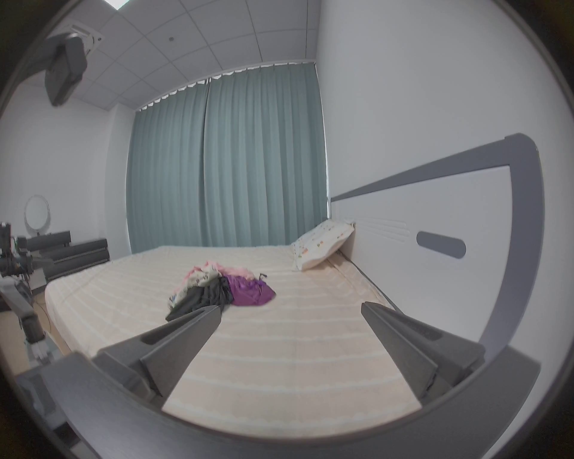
Guess how far the surface at (334, 361) is from the lens. 11.4 inches.
So how far away from us is the surface at (308, 289) in this picture? 25.9 inches.
I need to know which is nearer the camera, the surface at (178, 173) or the surface at (389, 160). The surface at (389, 160).
